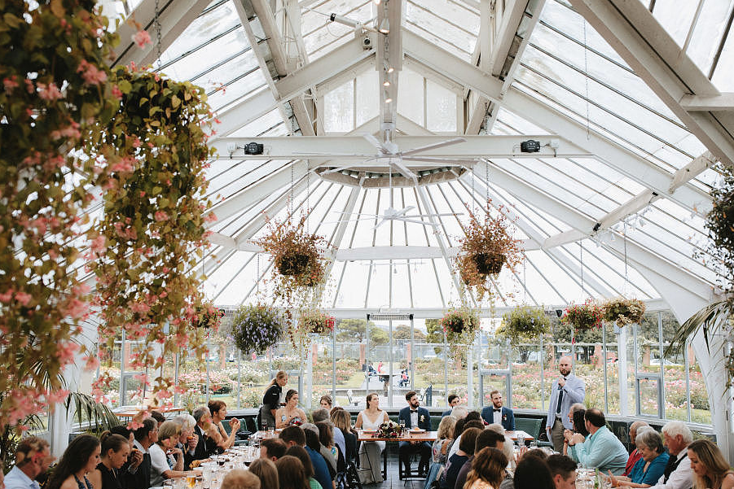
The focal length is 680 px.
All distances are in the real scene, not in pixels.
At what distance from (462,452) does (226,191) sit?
21.9 ft

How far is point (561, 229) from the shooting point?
13168 millimetres

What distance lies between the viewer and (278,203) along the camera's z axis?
13.2 m

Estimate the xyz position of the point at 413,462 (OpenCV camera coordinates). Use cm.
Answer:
(97, 454, 1418)

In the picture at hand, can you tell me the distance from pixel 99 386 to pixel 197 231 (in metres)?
0.73

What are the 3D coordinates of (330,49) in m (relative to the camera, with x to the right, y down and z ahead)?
(-0.47, -2.51, 8.73)

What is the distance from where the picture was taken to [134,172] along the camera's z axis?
2.75 metres

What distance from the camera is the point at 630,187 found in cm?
971

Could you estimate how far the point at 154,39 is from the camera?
5481 mm

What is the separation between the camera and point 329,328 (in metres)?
14.2

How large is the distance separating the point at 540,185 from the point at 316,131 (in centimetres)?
391

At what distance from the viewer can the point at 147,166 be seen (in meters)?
2.82

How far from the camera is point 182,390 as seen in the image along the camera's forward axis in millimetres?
3049

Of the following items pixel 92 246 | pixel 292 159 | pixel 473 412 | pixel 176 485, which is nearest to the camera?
pixel 92 246

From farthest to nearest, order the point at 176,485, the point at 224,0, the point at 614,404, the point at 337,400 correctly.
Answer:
the point at 337,400
the point at 614,404
the point at 224,0
the point at 176,485

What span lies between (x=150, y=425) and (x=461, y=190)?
878 cm

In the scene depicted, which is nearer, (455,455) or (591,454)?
(455,455)

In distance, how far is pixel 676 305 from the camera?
1128 centimetres

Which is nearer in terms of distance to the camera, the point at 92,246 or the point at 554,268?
the point at 92,246

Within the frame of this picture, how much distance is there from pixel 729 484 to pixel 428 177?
8998mm

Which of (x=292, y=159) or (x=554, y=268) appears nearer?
(x=292, y=159)

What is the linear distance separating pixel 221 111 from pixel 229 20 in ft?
6.70

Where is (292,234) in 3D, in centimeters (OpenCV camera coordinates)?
(-99, -13, 901)
